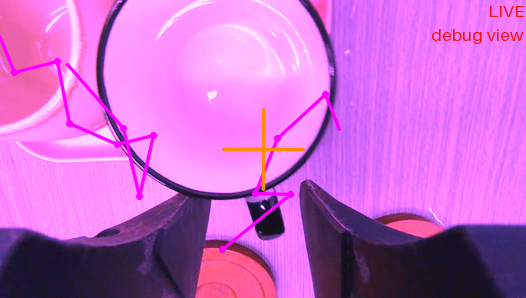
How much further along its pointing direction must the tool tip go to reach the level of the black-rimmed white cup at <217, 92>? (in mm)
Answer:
roughly 18 mm
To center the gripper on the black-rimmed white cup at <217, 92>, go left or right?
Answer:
left
